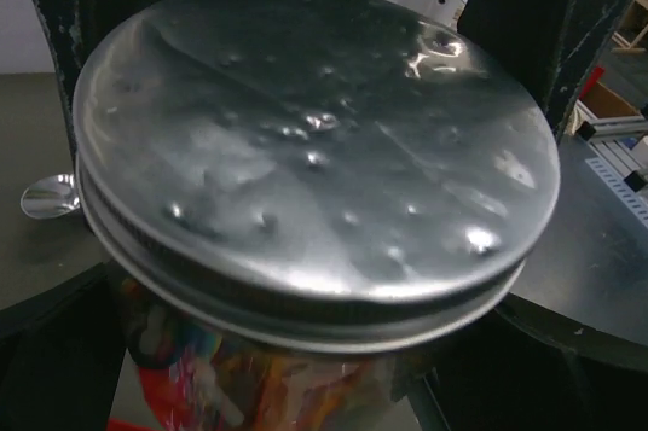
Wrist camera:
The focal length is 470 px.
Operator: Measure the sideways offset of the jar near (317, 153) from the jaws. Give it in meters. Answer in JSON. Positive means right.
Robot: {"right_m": 0.006}
